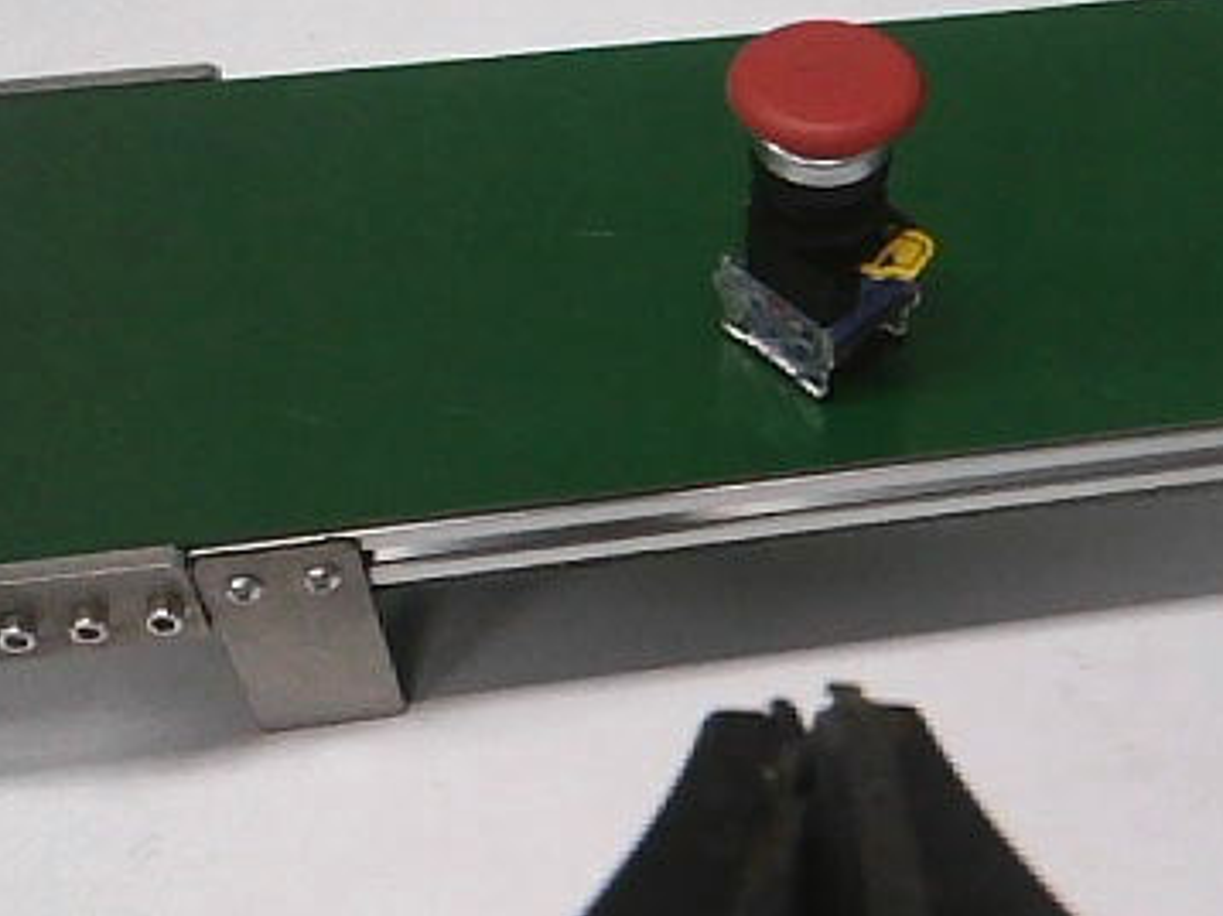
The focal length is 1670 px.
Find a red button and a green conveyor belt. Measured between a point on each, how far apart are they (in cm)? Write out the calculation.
Red button: at (825, 90), depth ≈ 33.0 cm
Green conveyor belt: at (186, 312), depth ≈ 38.3 cm
Gap across the image ≈ 15.1 cm
Depth gap = 38.3 − 33.0 = 5.3 cm
Straight-line distance = √(gap across the image² + depth gap²) = √(15.1² + 5.3²) = 16.0 cm
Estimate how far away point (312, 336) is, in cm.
38.0
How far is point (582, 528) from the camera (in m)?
0.357
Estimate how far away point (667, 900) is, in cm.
8.9
